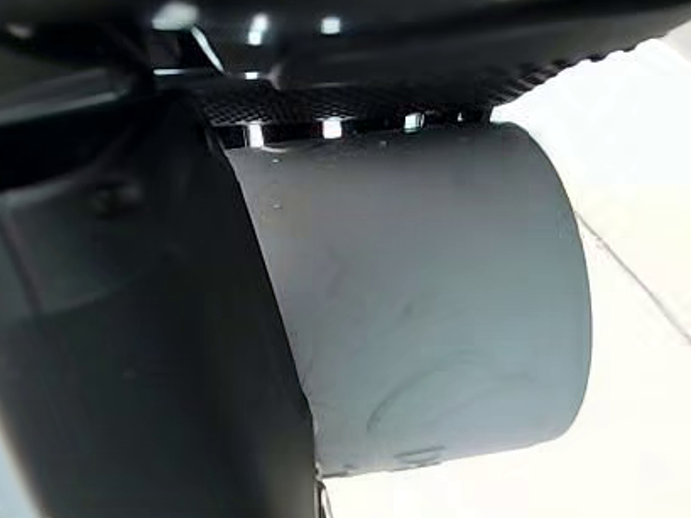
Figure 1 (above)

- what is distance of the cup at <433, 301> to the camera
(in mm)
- approx. 84 millimeters
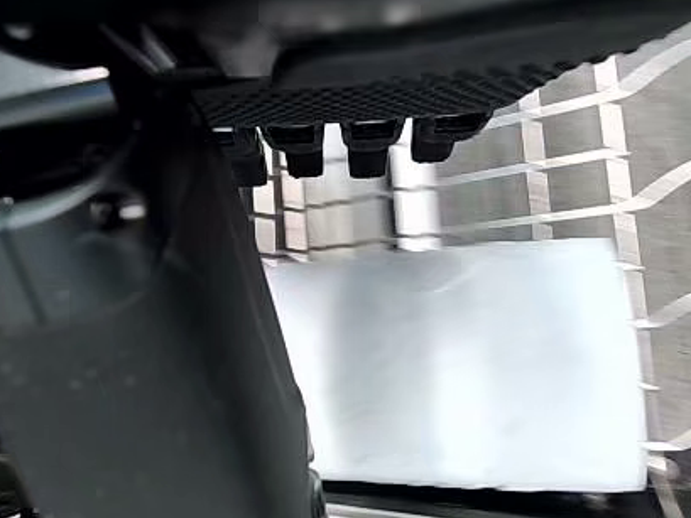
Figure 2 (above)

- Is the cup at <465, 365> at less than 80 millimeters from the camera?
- nope
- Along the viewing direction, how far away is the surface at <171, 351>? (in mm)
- approx. 53 millimeters
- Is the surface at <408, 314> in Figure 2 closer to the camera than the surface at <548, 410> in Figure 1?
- nope
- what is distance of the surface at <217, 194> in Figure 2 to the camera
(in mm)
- approx. 63 millimeters
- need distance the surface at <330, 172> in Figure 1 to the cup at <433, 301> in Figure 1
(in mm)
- approx. 29 millimeters
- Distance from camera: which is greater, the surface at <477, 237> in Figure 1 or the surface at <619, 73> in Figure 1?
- the surface at <619, 73> in Figure 1
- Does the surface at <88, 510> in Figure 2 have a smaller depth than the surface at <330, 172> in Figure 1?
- yep
